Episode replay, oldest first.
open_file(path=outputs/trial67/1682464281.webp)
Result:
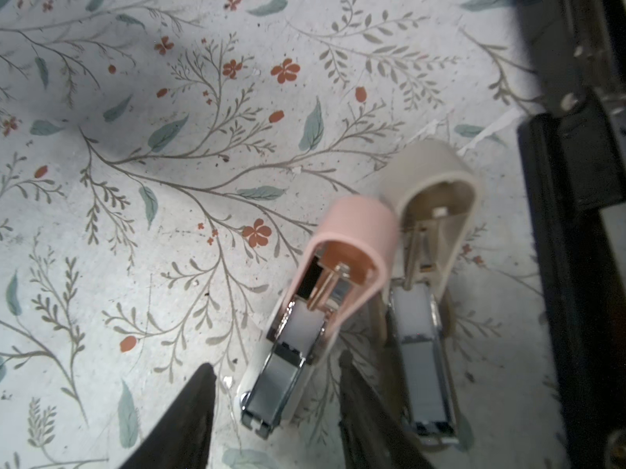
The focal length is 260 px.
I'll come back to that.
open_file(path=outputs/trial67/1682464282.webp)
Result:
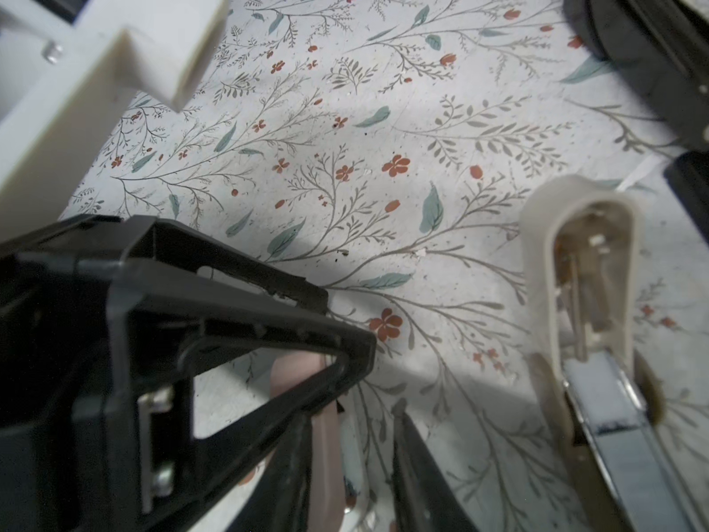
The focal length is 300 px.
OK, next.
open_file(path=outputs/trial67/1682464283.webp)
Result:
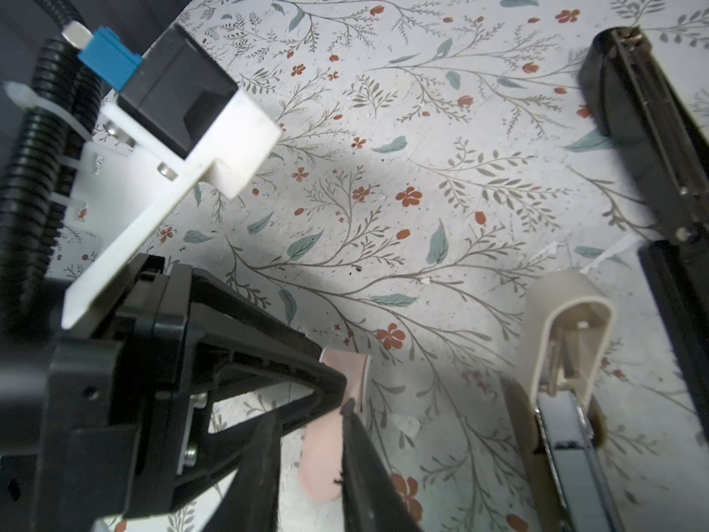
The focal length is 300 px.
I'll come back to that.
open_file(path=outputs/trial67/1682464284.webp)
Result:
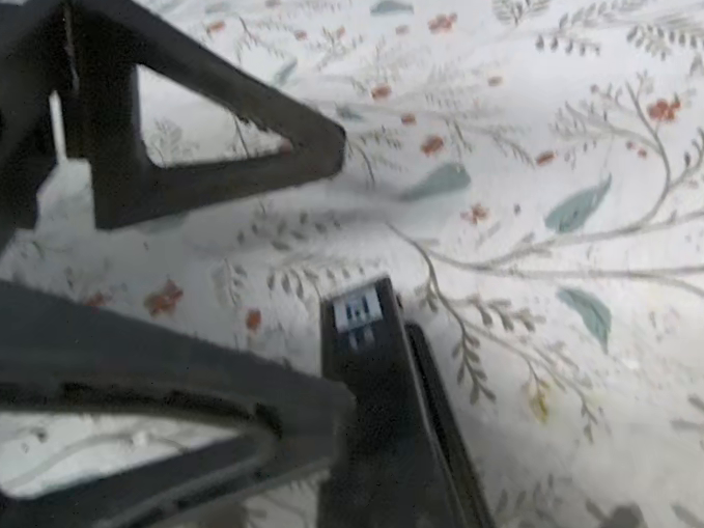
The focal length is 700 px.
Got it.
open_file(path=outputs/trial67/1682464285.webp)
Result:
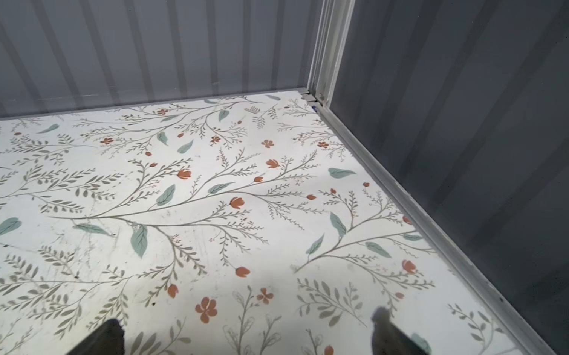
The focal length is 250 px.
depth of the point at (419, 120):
33.0 cm
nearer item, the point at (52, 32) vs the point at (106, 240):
The point at (106, 240)
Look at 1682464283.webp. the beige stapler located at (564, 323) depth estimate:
11.8 cm
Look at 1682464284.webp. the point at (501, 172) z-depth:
27.7 cm
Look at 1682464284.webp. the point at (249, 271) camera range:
29.1 cm
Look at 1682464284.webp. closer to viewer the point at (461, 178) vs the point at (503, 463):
The point at (503, 463)
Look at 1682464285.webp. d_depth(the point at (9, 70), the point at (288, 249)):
8.9 cm
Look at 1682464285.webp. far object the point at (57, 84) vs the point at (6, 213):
The point at (57, 84)
